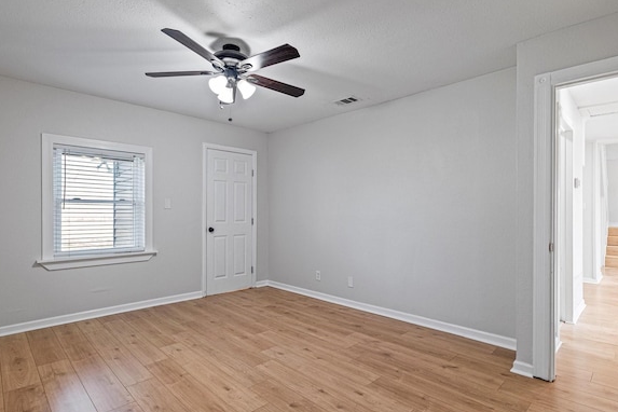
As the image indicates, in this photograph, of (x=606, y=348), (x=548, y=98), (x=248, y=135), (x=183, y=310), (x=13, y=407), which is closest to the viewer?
(x=13, y=407)

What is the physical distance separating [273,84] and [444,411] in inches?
104

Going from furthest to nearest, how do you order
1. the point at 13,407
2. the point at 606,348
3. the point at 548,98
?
the point at 606,348 > the point at 548,98 > the point at 13,407

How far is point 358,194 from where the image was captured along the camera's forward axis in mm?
4276

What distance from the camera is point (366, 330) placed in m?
3.43

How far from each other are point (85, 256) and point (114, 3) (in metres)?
2.82

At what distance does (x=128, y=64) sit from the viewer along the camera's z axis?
9.64ft

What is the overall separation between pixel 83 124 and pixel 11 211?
1.18m

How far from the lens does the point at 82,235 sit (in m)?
3.72

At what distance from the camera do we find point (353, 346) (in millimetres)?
3013

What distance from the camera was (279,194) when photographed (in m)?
5.42

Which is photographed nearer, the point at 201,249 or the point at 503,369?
the point at 503,369

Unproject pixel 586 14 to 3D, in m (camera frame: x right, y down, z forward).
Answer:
(1.86, -1.29, 2.23)

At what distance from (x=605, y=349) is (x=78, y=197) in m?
5.55

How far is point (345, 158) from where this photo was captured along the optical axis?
4.44 m

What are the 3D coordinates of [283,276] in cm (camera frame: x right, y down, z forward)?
(-43, 116, 530)

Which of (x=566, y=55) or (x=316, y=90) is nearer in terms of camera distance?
(x=566, y=55)

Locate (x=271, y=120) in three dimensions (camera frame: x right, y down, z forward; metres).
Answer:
(-0.56, -1.27, 4.80)

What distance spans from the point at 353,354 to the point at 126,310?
2.89 metres

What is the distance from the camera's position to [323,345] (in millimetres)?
3035

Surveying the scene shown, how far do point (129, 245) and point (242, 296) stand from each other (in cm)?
169

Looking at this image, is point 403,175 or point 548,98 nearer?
point 548,98

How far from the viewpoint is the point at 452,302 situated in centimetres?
338
